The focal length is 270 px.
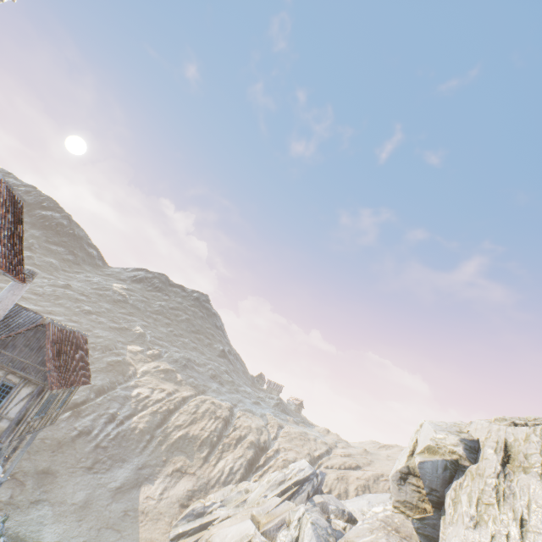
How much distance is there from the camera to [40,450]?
3012cm

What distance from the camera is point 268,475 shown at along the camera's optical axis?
36719mm

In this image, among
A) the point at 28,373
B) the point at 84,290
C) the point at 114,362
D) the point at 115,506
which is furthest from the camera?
the point at 84,290

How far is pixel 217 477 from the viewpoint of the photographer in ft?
122

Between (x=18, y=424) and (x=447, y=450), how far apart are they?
1177 inches

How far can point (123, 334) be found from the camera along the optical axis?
225ft

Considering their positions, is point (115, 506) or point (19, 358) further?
point (115, 506)

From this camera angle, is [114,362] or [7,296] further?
[114,362]

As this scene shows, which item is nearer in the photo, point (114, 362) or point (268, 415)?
point (114, 362)

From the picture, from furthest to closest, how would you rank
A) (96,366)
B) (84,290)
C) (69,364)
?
(84,290)
(96,366)
(69,364)

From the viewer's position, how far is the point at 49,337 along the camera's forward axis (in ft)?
51.4

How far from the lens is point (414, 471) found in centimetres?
2436

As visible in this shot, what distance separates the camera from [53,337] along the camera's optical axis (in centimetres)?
1622

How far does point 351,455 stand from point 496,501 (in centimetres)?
4380

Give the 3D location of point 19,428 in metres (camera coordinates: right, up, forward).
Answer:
(-13.46, -8.39, 14.48)

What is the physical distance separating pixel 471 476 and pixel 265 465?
1221 inches

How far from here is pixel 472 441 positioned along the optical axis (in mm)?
21922

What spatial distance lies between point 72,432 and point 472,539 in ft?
135

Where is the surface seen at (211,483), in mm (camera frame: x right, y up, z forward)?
(-7931, -28181, 36000)

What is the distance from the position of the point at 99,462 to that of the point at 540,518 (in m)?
40.5

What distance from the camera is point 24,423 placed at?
14.6 metres

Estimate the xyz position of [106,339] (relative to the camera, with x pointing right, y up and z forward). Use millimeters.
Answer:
(-36374, -15054, 59844)

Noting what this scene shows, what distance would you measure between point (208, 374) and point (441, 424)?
60777mm
